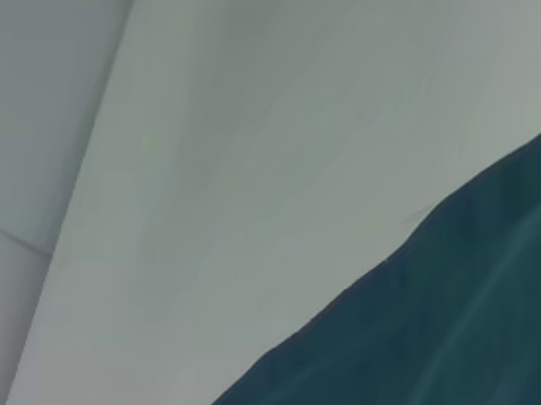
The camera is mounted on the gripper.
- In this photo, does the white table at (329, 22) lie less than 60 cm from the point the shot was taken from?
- No.
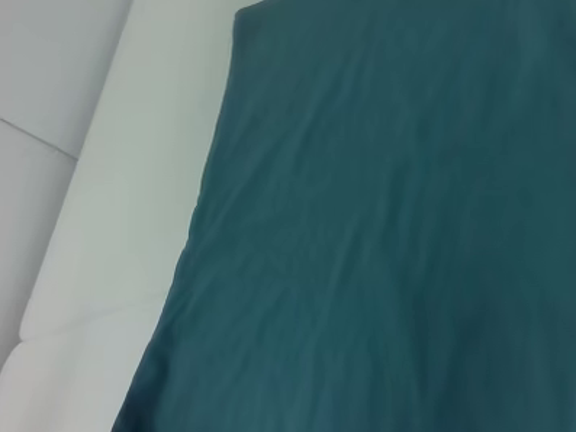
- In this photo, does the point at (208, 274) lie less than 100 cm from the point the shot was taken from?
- Yes.
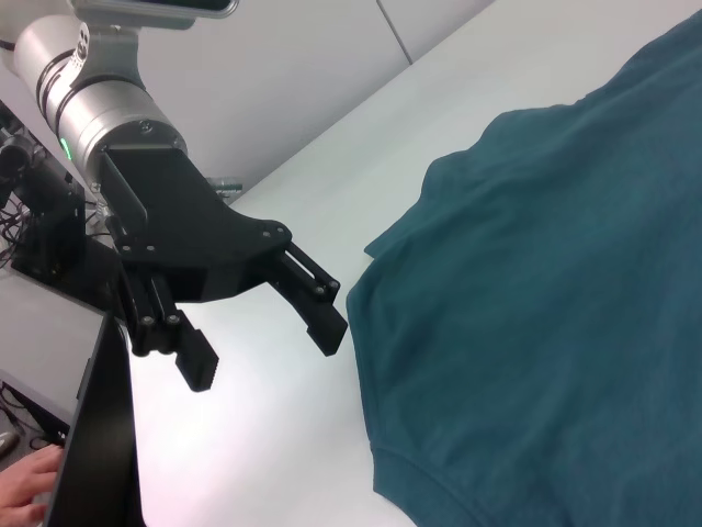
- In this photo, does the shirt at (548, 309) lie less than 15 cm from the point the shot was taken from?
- No.
